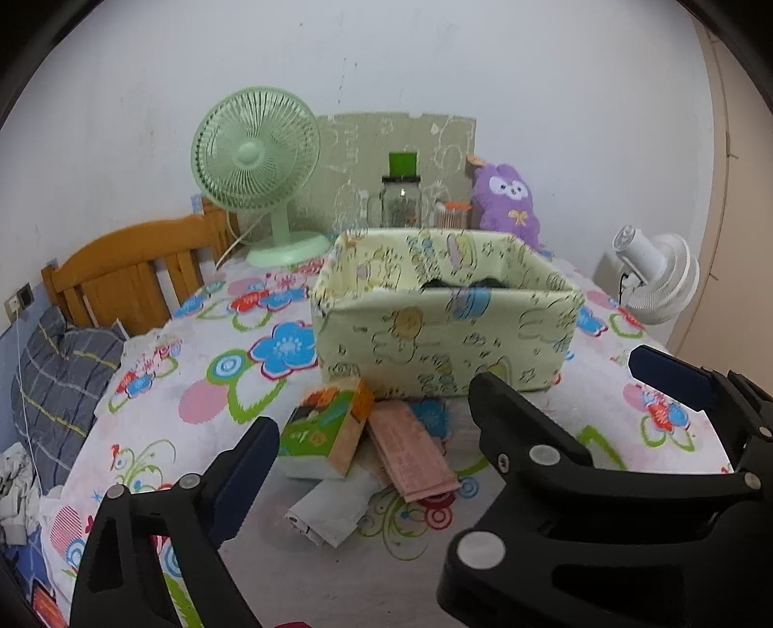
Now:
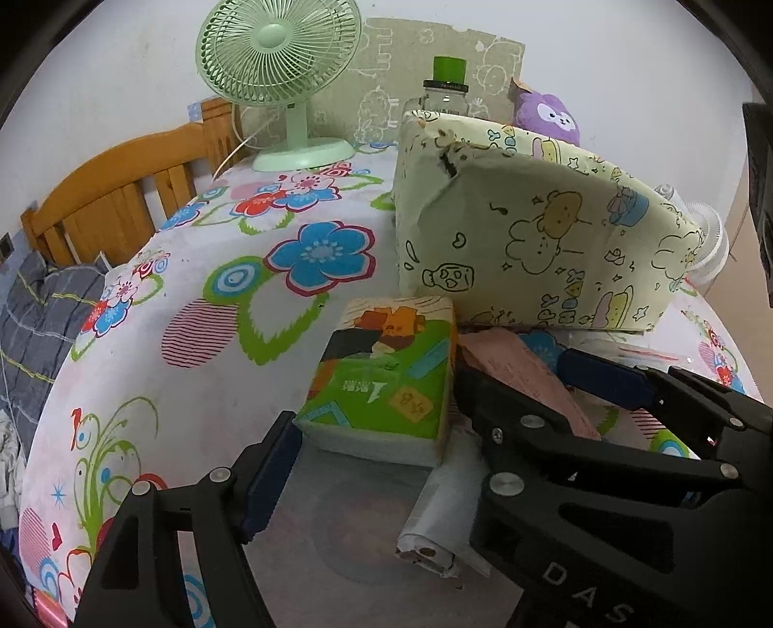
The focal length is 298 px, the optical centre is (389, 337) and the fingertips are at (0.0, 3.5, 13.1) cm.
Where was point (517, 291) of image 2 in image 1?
[395, 375]
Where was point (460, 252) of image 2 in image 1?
[344, 356]
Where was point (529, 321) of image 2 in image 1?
[417, 393]
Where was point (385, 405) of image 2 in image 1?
[306, 441]
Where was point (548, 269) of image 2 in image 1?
[412, 359]
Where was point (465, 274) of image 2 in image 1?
[352, 368]
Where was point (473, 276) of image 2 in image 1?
[358, 369]
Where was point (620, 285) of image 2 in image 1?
[491, 358]
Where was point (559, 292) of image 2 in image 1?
[431, 372]
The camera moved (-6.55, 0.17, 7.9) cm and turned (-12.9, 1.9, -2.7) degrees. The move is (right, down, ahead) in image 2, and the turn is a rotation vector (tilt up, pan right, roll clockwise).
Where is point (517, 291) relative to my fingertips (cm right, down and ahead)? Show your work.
In image 1: (395, 375)
Lens distortion: small
With the camera's turn undone = (395, 375) rotated by (12.9, -1.9, 2.7) degrees = (385, 308)
Shift in x = 385 - 517 = -132 px
Pixels from centre = 385 - 389 = -4 px
Depth = (focal length * move right - pixels from centre * move ahead) / shift = (298 * (-6.55) - (-4) * 7.9) / (-132) = (-1951.9 - (-31.6)) / (-132) = -1920.3 / (-132) = 14.5 cm
Right of the camera: about 6.7 cm
Down from the camera: about -2.5 cm
Offset = (right, down, depth) - fingertips = (6.7, -2.5, 14.5) - (0.0, 3.5, 13.1) = (6.7, -6.0, 1.4) cm
Between the fingers? no
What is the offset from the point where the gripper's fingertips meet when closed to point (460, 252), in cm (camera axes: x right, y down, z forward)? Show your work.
In image 1: (344, 356)
Lens distortion: small
With the camera's turn undone = (344, 356) rotated by (12.9, -1.9, 2.7) degrees = (334, 286)
Shift in x = 334 - 460 = -126 px
Pixels from centre = 334 - 389 = -55 px
Depth = (focal length * move right - pixels from centre * move ahead) / shift = (298 * (-6.55) - (-55) * 7.9) / (-126) = (-1951.9 - (-434.5)) / (-126) = -1517.4 / (-126) = 12.0 cm
Right of the camera: about 3.0 cm
Down from the camera: about -3.6 cm
Offset = (right, down, depth) - fingertips = (3.0, -3.6, 12.0) - (0.0, 3.5, 13.1) = (3.0, -7.1, -1.1) cm
Between the fingers? no
